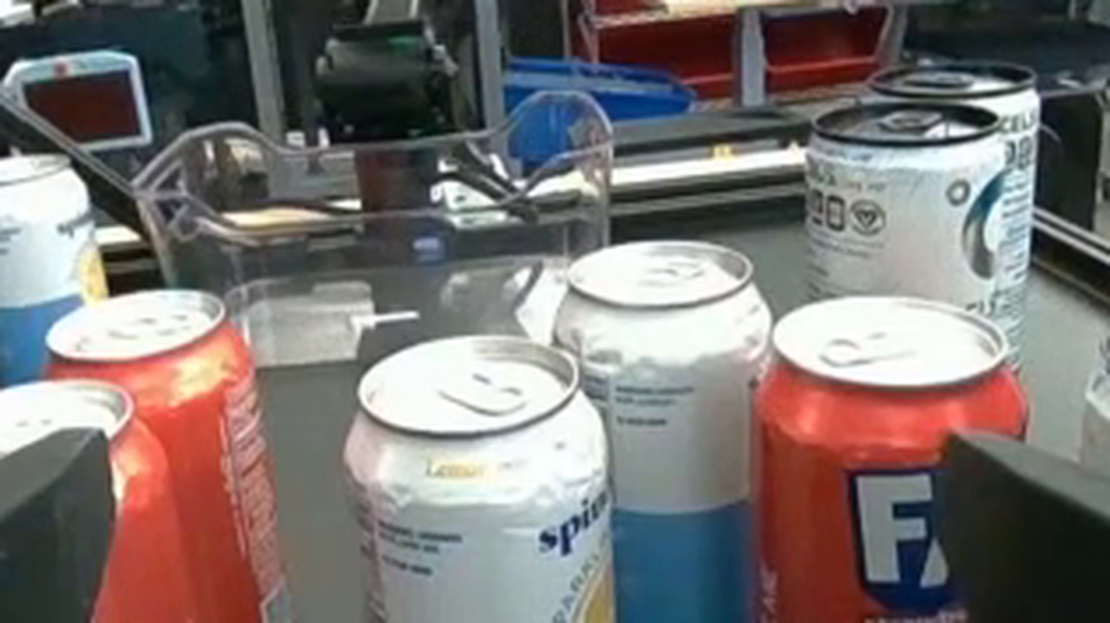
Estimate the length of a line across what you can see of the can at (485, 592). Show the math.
Actual span ≈ 6.1 cm
Opposite edges: (365, 602), (612, 583)
Apparent span = √((612 - 365)² + (602 - 583)²) = 248 px
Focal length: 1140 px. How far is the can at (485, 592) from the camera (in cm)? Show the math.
Depth = focal length · actual span / apparent span = 1140 · 6.1 / 248 = 28.0 cm
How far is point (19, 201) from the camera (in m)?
0.566
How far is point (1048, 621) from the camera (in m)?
0.090
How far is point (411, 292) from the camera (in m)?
0.609
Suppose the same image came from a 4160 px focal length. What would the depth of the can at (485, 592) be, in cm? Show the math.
Depth = focal length · actual span / apparent span = 4160 · 6.1 / 248 = 102.3 cm
